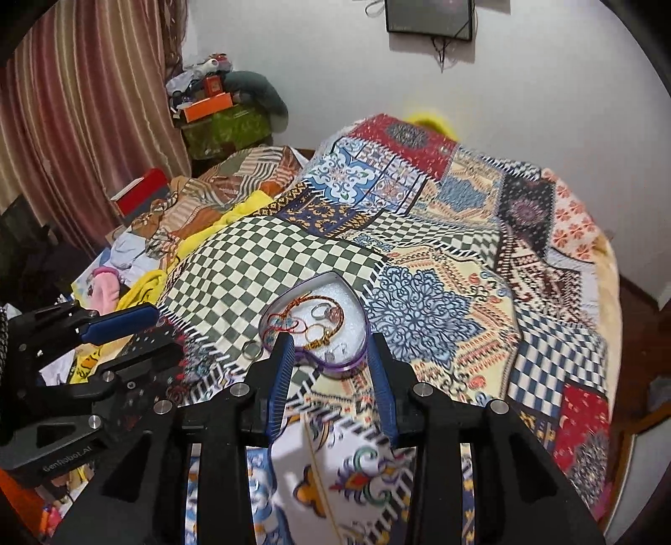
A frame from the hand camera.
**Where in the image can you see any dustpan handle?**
dustpan handle not visible

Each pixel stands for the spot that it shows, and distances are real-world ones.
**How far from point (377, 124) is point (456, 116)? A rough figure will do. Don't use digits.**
seven hundred sixty-one millimetres

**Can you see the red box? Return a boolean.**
true

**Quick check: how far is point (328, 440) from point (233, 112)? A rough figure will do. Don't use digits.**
one thousand six hundred eight millimetres

